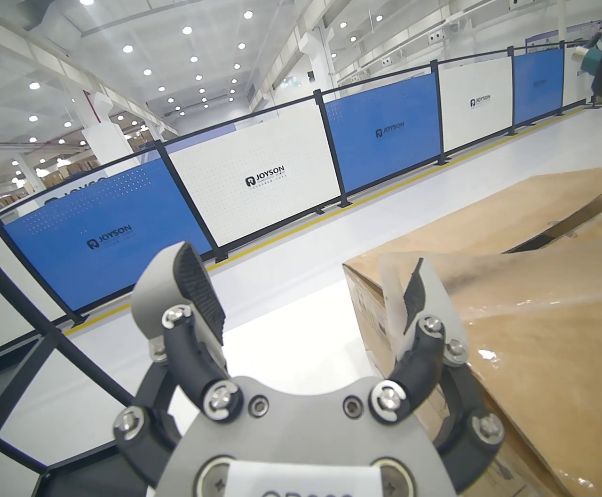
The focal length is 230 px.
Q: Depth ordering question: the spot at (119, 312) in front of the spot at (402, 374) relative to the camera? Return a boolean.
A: False
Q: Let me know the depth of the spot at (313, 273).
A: 5.3 feet, roughly.
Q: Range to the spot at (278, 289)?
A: Roughly 5.2 feet.
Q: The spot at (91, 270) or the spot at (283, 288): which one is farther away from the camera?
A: The spot at (91, 270) is farther.
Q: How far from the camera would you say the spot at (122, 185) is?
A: Roughly 6.2 feet from the viewpoint.
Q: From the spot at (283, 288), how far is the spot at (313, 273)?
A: roughly 0.8 feet
